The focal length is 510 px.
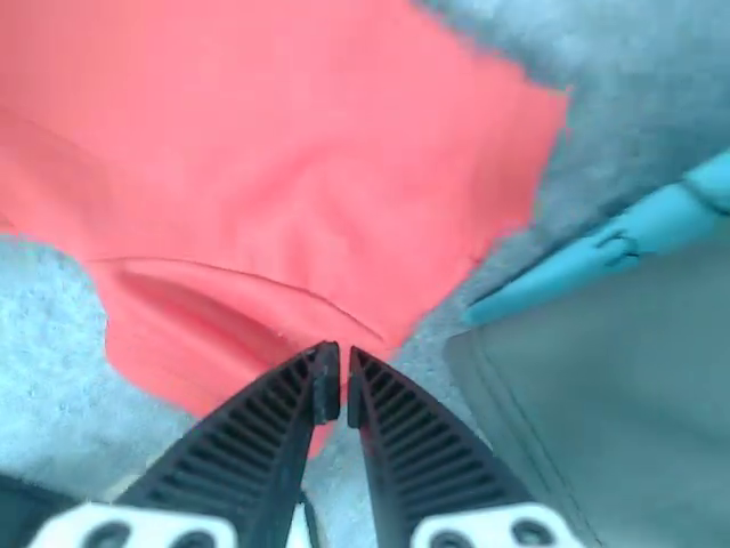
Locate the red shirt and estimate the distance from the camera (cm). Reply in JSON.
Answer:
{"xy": [284, 172], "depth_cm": 21.3}

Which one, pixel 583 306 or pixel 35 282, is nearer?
pixel 583 306

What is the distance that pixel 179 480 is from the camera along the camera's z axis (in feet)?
0.275

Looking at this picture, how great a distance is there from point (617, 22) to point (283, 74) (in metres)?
0.126

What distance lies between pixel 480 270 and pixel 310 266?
0.076m

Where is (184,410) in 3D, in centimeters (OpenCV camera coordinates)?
(-9.6, 6.8, 25.7)

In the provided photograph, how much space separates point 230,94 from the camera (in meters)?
0.200

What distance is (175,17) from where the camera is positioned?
0.189m

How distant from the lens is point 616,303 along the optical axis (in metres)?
0.183

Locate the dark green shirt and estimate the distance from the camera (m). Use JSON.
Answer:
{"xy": [606, 399], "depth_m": 0.196}

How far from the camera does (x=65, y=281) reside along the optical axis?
0.756 feet

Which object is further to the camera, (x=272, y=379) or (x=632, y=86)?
(x=632, y=86)

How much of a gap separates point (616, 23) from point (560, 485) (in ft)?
0.588

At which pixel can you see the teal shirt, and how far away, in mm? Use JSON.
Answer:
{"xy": [639, 234], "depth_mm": 189}

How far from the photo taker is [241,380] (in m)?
0.245

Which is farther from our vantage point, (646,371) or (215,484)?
(646,371)

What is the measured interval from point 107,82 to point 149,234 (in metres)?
0.062

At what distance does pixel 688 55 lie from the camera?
195mm

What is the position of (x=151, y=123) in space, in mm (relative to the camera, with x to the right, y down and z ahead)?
(-89, -60, 204)

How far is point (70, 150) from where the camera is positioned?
20.8 centimetres
